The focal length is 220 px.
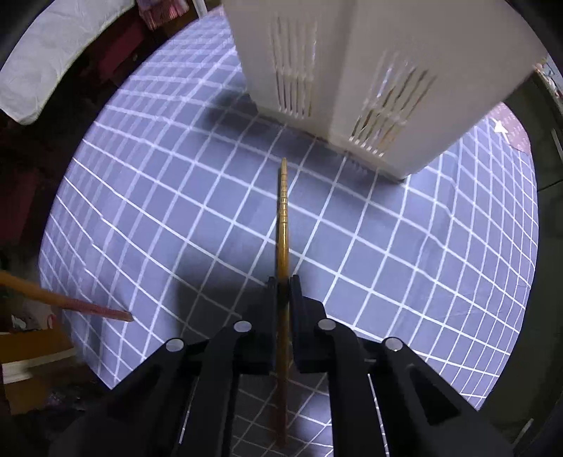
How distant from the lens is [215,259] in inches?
5.64

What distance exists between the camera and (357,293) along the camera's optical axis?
133mm

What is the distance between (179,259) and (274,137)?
115 millimetres

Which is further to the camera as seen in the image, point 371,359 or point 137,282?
point 137,282

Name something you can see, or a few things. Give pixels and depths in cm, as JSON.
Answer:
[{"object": "golden chopstick", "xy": [283, 225], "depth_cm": 14.0}, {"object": "checked cloth", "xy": [176, 197], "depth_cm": 15.3}]

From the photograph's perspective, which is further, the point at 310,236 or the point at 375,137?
the point at 310,236

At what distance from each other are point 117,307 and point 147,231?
7.6cm

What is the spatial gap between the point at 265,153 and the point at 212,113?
0.223ft

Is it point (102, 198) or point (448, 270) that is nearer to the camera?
point (448, 270)

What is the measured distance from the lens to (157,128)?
0.547ft

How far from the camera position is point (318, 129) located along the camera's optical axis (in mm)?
138

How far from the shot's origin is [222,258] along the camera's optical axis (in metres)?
0.143

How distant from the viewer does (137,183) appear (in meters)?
0.159

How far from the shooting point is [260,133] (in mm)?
156

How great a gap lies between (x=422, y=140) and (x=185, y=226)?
164mm

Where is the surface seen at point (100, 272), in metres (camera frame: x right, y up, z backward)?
(-0.167, -0.038, -0.148)

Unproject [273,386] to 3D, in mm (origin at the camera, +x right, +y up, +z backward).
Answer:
(-4, -110, -126)

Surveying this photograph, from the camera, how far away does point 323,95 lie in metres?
0.103
